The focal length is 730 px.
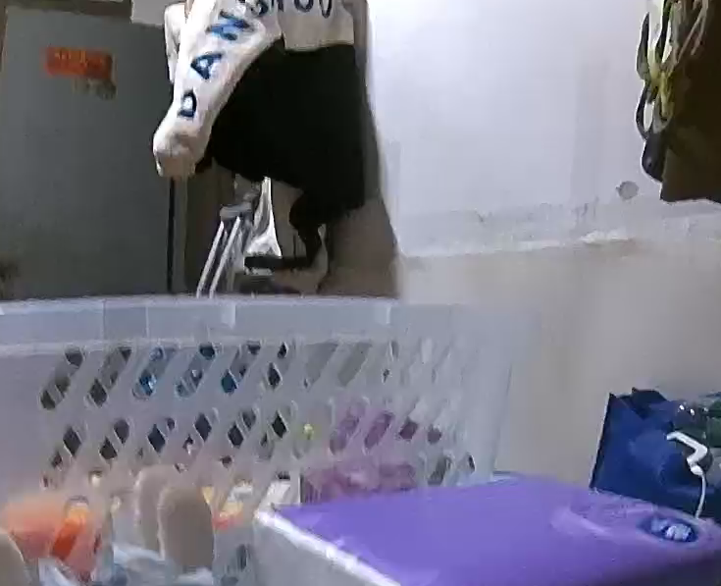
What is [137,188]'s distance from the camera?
2760mm

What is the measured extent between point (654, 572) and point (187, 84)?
1342 mm

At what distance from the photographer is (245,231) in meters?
1.961

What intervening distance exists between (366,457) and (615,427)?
626 millimetres

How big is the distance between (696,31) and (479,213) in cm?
70.1

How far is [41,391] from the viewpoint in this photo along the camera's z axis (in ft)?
0.737

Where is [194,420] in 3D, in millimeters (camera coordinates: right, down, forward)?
(-60, 43, 256)

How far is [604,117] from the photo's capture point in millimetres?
1047

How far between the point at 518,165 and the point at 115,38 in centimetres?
210.7

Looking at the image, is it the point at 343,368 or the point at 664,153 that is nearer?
the point at 343,368

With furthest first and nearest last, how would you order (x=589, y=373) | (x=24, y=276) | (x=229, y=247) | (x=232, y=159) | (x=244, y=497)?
(x=24, y=276) → (x=229, y=247) → (x=232, y=159) → (x=589, y=373) → (x=244, y=497)

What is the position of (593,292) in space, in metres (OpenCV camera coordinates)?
(0.340, -0.009, 1.045)

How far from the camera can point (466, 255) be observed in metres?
1.298

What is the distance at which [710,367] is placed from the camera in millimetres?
863

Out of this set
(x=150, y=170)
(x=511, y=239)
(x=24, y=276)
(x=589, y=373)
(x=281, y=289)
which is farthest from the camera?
(x=150, y=170)

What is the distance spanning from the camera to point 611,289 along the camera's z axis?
1017 millimetres

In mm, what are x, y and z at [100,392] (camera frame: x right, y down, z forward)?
(-88, 29, 235)

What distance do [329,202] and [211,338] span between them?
1313 millimetres

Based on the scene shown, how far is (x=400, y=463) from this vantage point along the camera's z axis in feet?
1.029

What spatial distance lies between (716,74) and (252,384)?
556 millimetres

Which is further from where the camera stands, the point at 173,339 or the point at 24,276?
the point at 24,276

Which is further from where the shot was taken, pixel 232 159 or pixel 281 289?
pixel 281 289

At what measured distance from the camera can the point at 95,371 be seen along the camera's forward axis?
0.761 feet
